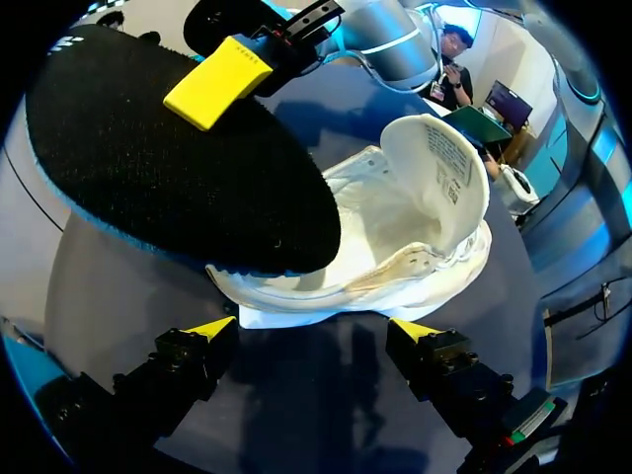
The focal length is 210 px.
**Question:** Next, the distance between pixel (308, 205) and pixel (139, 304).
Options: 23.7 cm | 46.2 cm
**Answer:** 23.7 cm

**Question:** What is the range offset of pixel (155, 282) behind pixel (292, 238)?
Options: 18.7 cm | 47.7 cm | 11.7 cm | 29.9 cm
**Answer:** 11.7 cm

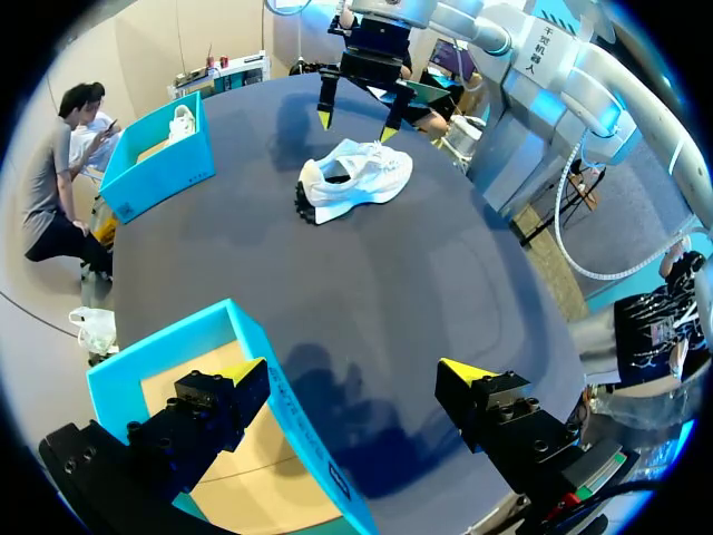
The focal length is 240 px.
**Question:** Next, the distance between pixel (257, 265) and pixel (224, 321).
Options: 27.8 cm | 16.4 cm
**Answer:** 16.4 cm

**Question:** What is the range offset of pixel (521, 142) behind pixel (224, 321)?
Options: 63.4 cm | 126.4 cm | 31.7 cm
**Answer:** 31.7 cm

